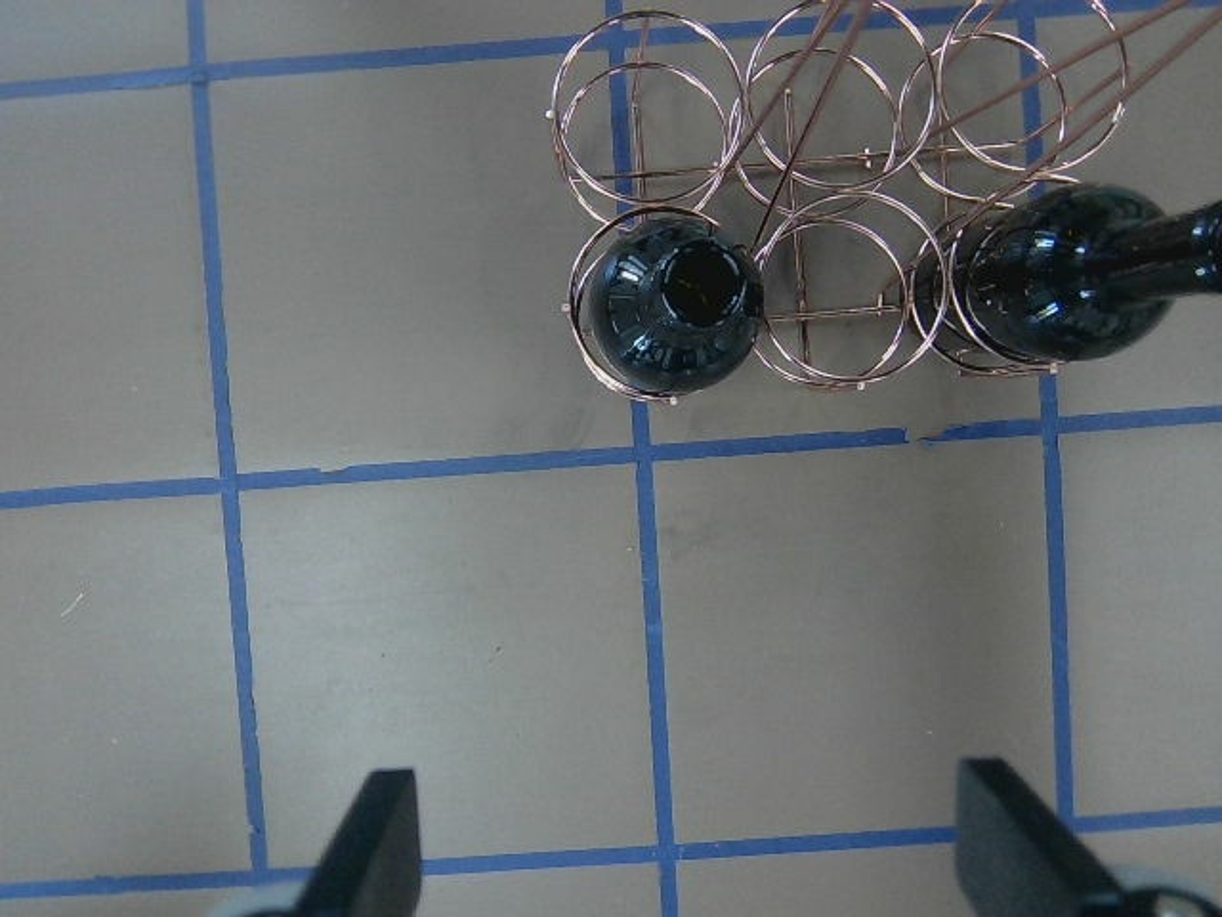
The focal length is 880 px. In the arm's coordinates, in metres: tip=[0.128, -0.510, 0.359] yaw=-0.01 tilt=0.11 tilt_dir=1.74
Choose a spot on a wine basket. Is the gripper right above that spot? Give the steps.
Wine basket: at (821, 230)
Going straight down, the gripper lands at: (650, 565)
Gap right in the image ~ 0.102 m
Gap up in the image ~ 0.195 m
Image right, in the arm's axes = (cos(yaw), sin(yaw)) = (cos(-0.01), sin(-0.01)) = (1.000, -0.010)
Image up, in the arm's axes = (-sin(yaw), cos(yaw)) = (0.010, 1.000)
Move = gap right * image right + gap up * image up = 0.102 * (1.000, -0.010) + 0.195 * (0.010, 1.000) = (0.104, 0.194) m
Target = tip + move = (0.128, -0.510) + (0.104, 0.194) = (0.232, -0.316) m
Length of the move = sqrt(0.104**2 + 0.194**2) = 0.220 m
Lined up (within 0.02 m)? 0.220 >= 0.02, so no
